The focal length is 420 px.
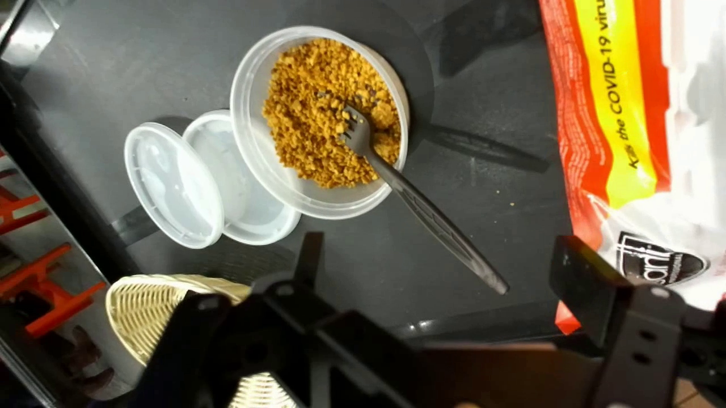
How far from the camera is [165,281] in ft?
1.196

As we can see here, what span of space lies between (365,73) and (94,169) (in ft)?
1.080

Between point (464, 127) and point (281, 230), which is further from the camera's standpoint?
point (281, 230)

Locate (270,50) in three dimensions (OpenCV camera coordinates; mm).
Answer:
(-55, -92, 248)

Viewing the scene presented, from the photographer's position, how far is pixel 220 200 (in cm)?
34.4

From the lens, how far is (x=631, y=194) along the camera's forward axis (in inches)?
7.15

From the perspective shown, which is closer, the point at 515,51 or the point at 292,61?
the point at 515,51

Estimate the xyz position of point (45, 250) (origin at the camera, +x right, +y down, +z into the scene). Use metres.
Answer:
(-1.707, 0.252, 2.232)

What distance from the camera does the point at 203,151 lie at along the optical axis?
1.141 ft

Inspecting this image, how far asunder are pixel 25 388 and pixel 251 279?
315 millimetres

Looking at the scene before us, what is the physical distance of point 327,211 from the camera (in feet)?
0.927

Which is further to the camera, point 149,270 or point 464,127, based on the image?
point 149,270

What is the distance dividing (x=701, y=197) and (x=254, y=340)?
0.562ft

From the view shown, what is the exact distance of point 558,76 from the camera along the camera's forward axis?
0.674ft

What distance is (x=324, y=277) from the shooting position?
1.188ft

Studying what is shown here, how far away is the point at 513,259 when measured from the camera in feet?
0.927

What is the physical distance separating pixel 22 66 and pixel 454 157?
0.420 meters
